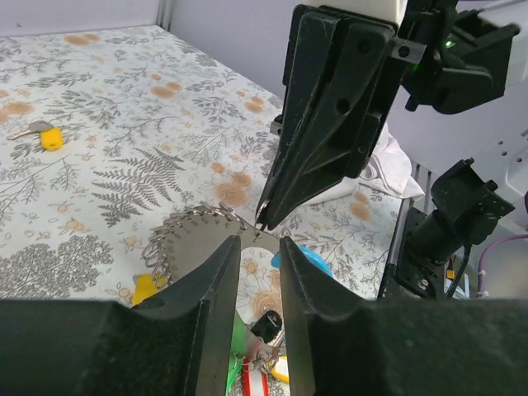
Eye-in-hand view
Input: What is the current distance between the fingertips and the key @ <37, 127> in cm?
Output: 39.5 cm
